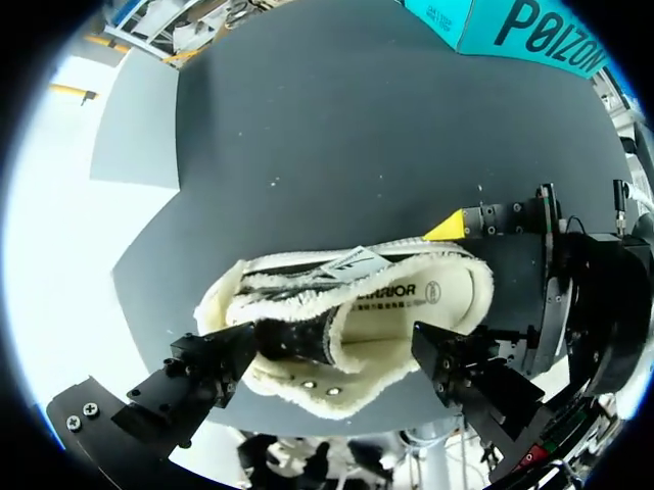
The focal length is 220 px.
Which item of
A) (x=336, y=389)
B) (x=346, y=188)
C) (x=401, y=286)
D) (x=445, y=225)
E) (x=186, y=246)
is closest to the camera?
(x=336, y=389)

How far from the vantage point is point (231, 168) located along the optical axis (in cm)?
20.7

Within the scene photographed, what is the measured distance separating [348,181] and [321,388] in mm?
161

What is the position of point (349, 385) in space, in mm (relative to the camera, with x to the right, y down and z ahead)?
(10, 79, 108)

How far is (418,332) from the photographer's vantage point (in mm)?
92

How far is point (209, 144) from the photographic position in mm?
212

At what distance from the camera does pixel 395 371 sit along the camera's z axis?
0.114m

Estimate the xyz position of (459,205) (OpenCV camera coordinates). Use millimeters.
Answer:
(111, -39, 163)

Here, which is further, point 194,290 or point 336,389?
point 194,290

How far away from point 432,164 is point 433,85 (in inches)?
3.75

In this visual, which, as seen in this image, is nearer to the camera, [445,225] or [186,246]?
[445,225]

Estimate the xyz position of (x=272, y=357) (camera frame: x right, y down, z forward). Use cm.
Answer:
(-4.1, 7.3, 13.0)

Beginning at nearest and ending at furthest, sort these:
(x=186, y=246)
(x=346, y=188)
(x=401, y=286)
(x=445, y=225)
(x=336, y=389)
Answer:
(x=336, y=389) → (x=445, y=225) → (x=401, y=286) → (x=346, y=188) → (x=186, y=246)

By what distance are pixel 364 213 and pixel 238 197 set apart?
0.428ft

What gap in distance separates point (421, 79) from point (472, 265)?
19.0 centimetres

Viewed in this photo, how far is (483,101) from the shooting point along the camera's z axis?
143mm

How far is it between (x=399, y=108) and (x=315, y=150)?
91 mm

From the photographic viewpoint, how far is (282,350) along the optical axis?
130 mm

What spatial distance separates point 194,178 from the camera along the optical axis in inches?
8.67

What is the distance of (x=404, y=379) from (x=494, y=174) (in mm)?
222

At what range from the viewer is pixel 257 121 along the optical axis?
196 mm

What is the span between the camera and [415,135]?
0.166 m
